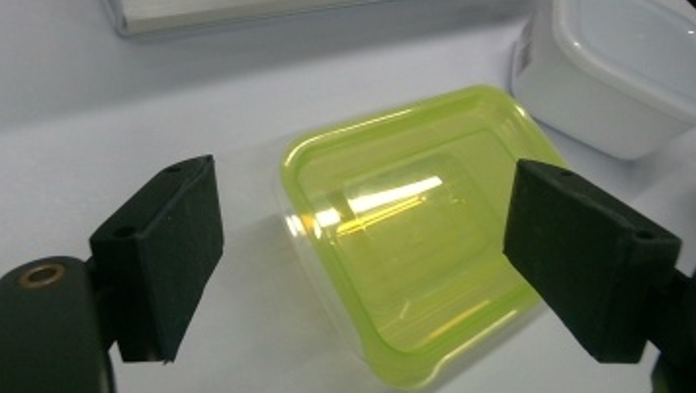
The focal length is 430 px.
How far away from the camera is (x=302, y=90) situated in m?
0.267

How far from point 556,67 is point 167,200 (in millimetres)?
276

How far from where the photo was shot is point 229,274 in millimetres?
201

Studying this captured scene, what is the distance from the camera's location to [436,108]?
22.4 centimetres

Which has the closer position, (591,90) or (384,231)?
(384,231)

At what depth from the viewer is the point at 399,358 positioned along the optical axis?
0.515 ft

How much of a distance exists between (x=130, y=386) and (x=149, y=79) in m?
0.161

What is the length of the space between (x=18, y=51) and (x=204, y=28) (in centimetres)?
10.0

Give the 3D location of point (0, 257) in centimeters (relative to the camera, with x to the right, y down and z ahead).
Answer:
(-14.7, 2.6, 17.4)

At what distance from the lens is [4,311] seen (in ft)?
0.197

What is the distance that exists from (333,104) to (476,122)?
0.089 meters

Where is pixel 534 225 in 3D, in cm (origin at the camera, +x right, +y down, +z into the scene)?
(4.3, 0.7, 9.9)

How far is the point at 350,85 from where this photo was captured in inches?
11.11

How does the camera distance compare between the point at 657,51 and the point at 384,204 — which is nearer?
the point at 384,204

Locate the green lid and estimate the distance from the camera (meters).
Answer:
[411,245], 0.190 meters

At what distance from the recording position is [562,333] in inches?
9.58

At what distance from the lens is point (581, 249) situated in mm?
85

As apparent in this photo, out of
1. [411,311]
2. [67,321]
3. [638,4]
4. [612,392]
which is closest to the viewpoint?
[67,321]
